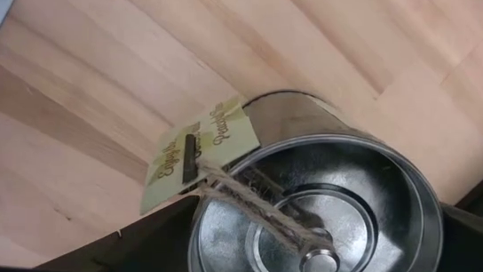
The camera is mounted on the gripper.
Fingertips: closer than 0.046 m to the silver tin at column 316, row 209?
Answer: yes
